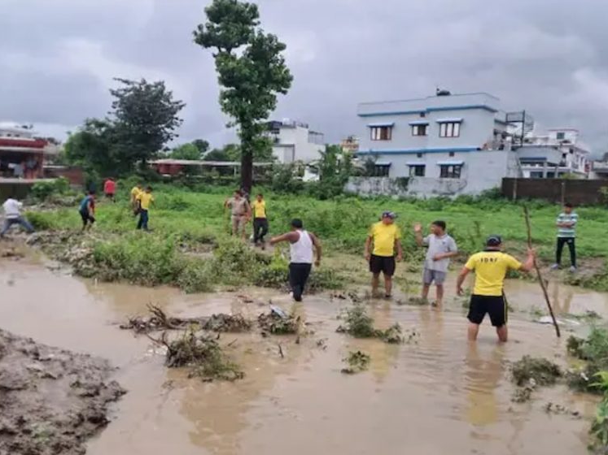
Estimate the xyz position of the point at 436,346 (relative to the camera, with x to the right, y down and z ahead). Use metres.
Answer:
(1.77, 1.59, 8.30)

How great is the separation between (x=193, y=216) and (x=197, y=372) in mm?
19133

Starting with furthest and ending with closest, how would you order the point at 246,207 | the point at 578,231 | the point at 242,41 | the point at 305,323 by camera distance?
the point at 242,41 → the point at 578,231 → the point at 246,207 → the point at 305,323

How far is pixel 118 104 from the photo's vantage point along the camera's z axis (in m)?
43.1

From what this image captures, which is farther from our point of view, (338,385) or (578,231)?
(578,231)

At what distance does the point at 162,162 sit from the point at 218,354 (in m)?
51.1

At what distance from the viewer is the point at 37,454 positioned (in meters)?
4.51

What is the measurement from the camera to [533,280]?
1412 centimetres

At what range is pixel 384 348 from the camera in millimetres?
8011

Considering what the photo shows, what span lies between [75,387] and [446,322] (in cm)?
585

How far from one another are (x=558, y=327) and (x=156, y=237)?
867 cm

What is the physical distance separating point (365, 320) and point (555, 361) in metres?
2.43

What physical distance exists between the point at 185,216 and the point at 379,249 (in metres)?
15.4

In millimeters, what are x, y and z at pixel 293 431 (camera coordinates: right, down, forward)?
(-91, 1748, 5296)

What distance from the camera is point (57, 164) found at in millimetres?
57417

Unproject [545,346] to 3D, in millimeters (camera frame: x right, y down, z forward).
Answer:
(3297, 1627, 8530)

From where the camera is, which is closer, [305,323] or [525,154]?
[305,323]

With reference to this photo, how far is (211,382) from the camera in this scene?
6372mm

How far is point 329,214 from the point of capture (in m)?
20.6

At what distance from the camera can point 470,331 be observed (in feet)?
27.6

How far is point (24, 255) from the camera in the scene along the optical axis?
51.2ft

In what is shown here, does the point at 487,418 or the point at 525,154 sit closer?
the point at 487,418

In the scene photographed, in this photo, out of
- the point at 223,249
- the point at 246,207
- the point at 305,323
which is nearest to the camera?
the point at 305,323
